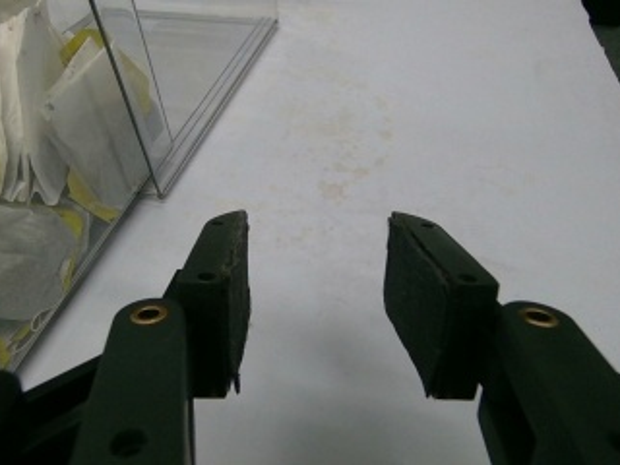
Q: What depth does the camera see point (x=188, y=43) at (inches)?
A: 11.2 in
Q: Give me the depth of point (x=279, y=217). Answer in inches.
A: 7.1 in
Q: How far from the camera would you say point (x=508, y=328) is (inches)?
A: 2.7 in
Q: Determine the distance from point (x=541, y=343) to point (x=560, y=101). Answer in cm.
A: 21.8 cm
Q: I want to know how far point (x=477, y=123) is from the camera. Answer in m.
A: 0.223 m
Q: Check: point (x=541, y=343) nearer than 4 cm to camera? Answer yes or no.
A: no
